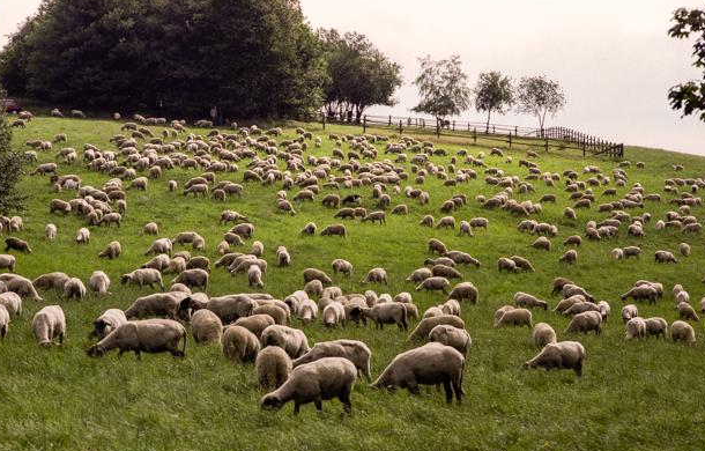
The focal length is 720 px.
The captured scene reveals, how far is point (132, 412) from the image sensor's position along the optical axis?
1241 centimetres

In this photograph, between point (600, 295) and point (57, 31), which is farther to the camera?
point (57, 31)

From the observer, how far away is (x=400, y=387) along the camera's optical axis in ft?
44.8

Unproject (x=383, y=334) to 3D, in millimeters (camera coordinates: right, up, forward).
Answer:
(836, -2982, 19653)

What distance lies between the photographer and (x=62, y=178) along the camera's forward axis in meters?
42.7

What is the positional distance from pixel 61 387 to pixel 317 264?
19.3 meters

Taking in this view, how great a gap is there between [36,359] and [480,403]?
937 cm

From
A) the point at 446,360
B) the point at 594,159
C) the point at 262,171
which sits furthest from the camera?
the point at 594,159

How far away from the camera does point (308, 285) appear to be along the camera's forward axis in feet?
87.2

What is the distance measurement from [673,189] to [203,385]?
48.5 meters

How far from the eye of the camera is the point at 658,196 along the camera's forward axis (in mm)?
50945

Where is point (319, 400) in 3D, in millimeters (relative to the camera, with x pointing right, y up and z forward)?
(-569, -3023, 12424)

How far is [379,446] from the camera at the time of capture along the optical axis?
1112 cm

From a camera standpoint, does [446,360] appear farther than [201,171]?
No

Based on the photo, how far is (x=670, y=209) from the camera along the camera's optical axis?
4819 centimetres

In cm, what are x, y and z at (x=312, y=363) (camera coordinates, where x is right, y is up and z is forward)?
(-69, -241, 1254)

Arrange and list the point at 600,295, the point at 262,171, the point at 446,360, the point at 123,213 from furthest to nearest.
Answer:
the point at 262,171 > the point at 123,213 > the point at 600,295 > the point at 446,360

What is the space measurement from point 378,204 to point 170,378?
31.2 m

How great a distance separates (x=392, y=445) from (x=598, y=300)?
68.9ft

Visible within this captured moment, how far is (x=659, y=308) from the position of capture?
2844 cm

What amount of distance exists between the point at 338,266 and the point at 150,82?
5464cm

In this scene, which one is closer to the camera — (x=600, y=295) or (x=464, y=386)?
(x=464, y=386)

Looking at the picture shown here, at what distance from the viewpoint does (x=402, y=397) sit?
13356mm
